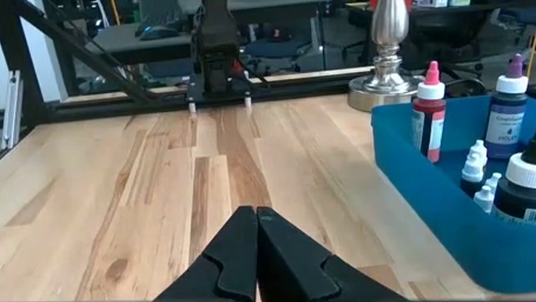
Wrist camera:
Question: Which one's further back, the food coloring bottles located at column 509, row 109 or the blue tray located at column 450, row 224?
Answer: the food coloring bottles

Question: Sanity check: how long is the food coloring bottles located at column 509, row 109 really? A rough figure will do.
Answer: about 12 cm

